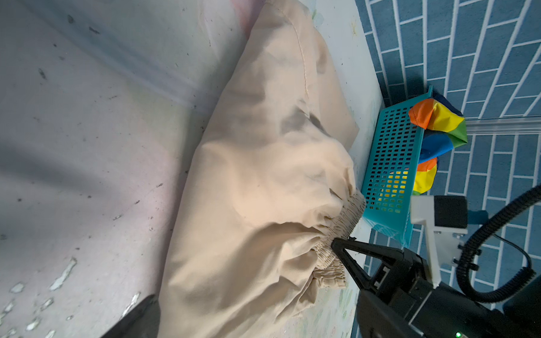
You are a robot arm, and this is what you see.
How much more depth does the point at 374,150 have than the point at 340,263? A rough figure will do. 290 millimetres more distance.
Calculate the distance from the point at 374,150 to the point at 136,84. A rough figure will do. It's about 557 millimetres.
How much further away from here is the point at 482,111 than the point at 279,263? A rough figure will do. It's 413 millimetres deeper.
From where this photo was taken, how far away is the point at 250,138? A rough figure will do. Close to 153 millimetres.
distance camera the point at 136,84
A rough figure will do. About 123 millimetres.
